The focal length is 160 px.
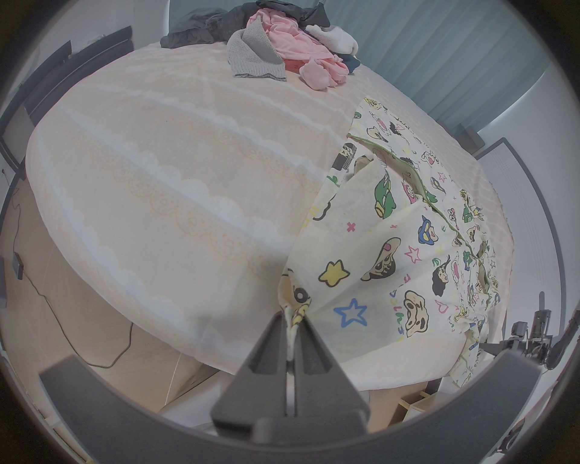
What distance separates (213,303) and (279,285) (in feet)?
0.142

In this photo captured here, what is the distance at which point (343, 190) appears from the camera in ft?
0.362

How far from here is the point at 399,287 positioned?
11.8 centimetres

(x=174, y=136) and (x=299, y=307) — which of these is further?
(x=174, y=136)

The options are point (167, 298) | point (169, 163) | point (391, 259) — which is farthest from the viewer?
point (391, 259)

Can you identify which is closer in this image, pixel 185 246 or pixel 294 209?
pixel 185 246

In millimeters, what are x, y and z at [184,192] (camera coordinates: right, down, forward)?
(-76, -29, 98)

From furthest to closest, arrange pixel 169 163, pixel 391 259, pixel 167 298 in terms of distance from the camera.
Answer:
pixel 391 259, pixel 169 163, pixel 167 298

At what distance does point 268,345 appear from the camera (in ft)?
0.203

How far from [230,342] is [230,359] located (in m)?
0.013

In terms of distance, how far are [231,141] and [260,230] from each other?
0.088 meters

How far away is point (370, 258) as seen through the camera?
0.115 meters

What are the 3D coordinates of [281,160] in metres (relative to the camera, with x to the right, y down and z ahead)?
(-0.008, -0.063, 0.132)

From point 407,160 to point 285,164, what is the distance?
224mm

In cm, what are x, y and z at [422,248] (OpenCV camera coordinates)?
(15.3, 1.9, 14.6)

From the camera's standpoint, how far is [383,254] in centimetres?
12.1

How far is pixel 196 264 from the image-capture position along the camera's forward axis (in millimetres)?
88

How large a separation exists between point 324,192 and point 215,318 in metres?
0.126

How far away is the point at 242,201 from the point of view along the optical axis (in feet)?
0.357

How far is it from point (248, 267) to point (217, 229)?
0.032 meters

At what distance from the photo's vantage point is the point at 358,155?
17.0cm

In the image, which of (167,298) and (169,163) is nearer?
(167,298)

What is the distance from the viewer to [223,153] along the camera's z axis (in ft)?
0.383
